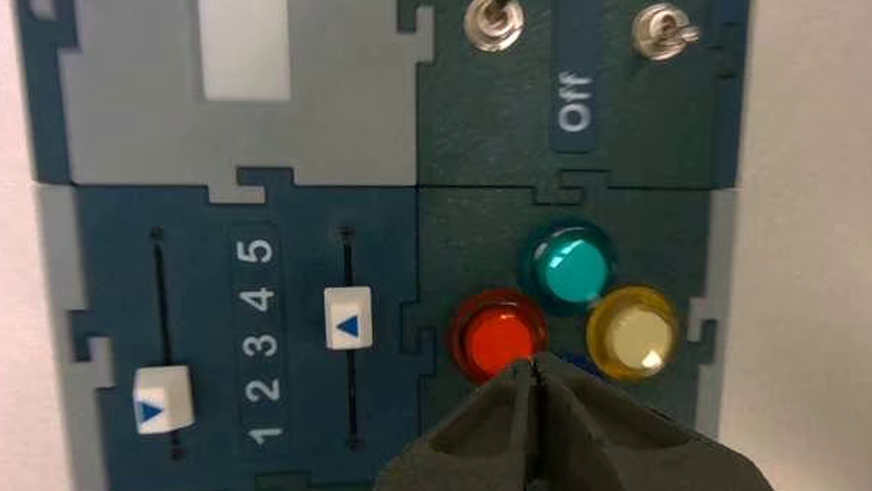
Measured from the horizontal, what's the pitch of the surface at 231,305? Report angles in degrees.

0 degrees

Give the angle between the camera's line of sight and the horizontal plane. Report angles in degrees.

81 degrees

